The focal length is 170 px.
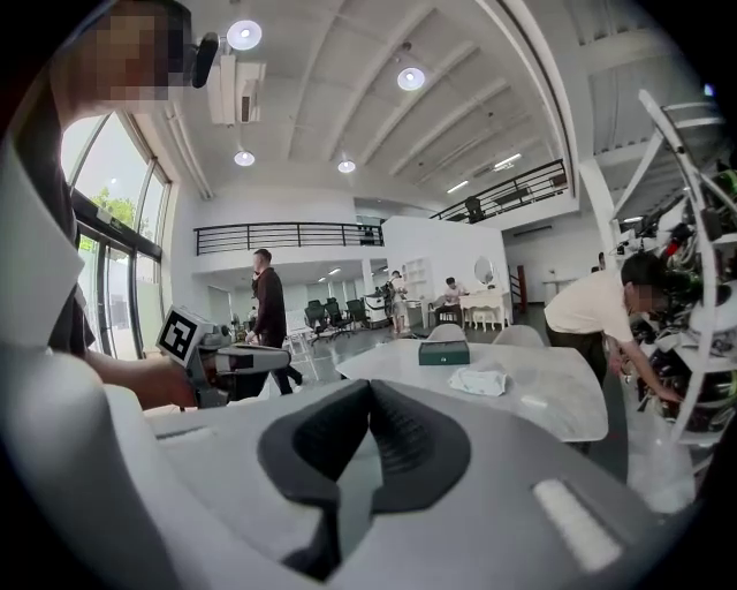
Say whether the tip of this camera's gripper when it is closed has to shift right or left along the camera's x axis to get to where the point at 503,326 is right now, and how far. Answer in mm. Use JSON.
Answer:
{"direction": "right", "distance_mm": 2813}

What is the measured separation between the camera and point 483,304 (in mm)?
3430

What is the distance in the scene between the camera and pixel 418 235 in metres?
5.25

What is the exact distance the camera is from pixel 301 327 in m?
2.63

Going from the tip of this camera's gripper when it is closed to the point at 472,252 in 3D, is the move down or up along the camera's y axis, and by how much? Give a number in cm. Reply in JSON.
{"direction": "up", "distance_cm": 108.4}

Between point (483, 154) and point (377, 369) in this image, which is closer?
point (377, 369)

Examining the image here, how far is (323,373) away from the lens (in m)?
2.87

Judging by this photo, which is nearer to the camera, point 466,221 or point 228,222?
point 228,222

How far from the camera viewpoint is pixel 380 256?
22.048ft

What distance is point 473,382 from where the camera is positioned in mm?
560

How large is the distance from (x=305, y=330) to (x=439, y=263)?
12.978 feet

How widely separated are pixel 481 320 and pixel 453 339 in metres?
3.12

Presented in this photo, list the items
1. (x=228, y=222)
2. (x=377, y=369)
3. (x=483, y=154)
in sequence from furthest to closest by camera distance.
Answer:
(x=483, y=154)
(x=228, y=222)
(x=377, y=369)

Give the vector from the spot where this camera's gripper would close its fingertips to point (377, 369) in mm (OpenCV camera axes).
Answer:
(56, 363, 810)

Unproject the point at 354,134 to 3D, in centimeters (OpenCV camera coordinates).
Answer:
(-50.0, -567.3, 484.2)

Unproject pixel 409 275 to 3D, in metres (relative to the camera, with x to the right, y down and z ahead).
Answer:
(1.383, -0.617, 5.716)

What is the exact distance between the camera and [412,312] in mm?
5090

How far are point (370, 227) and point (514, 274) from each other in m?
5.67

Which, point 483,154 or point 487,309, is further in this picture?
point 483,154

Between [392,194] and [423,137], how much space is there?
277.8 centimetres

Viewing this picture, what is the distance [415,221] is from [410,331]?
11.388 feet

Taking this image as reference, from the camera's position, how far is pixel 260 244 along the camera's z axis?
4920 mm

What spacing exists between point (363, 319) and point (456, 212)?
18.163 ft

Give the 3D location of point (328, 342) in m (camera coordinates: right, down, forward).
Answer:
(-1.118, 1.375, 4.752)

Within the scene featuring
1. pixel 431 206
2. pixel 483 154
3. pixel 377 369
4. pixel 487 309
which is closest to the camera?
pixel 377 369

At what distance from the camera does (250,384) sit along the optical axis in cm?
20.2

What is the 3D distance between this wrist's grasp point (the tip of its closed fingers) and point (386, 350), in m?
1.16
